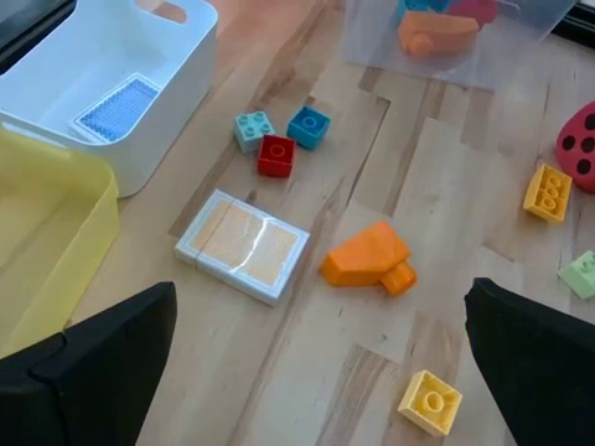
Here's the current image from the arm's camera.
The depth at the point at <274, 278> is 31.4 cm.
From the lens, the point at <247, 57> is about 46.6 cm away.
The distance separating the point at <239, 55> and the point at <263, 143> is roughly 15.7 cm.
Comparing how far the point at <263, 143> and the point at <186, 359> are from the camera, the nearer is the point at <186, 359>.
